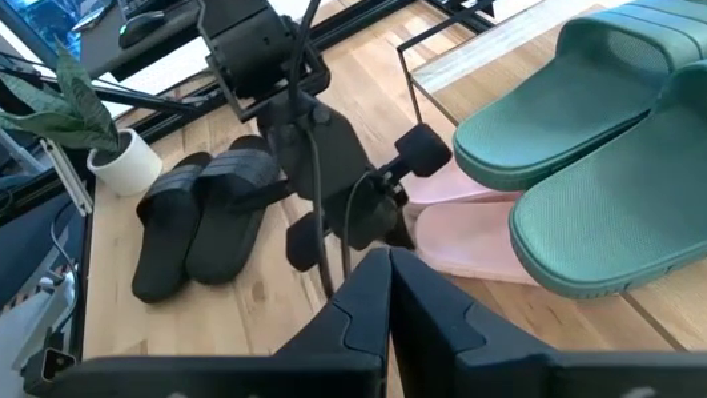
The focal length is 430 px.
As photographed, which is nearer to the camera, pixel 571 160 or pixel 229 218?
pixel 571 160

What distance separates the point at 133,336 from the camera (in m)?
0.550

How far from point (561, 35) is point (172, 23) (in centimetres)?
91.5

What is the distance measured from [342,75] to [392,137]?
8.05 inches

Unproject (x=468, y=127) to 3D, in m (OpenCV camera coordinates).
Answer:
(0.090, -0.056, 0.338)

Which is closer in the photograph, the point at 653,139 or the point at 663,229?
the point at 663,229

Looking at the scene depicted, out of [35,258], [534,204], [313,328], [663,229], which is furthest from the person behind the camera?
[35,258]

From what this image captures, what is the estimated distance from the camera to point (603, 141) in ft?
1.001

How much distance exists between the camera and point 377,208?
1.183ft

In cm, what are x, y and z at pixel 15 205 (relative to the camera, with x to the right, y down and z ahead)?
(-65.2, 1.3, 81.6)

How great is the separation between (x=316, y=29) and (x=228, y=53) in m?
0.581

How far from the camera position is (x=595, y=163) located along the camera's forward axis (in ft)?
0.943

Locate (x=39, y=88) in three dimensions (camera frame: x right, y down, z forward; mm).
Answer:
(-505, -177, 677)

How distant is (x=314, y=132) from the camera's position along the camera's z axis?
0.328 metres

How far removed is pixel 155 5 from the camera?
104.5 cm

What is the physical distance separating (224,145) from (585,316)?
59.4cm

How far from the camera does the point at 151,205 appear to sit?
62.4cm

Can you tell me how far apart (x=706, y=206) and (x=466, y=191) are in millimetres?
263

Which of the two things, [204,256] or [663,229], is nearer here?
[663,229]

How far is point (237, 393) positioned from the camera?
0.035 m

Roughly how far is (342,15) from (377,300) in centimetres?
88.0

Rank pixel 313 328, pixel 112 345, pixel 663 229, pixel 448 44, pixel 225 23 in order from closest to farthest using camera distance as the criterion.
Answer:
1. pixel 313 328
2. pixel 663 229
3. pixel 225 23
4. pixel 112 345
5. pixel 448 44

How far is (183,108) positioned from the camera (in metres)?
0.815
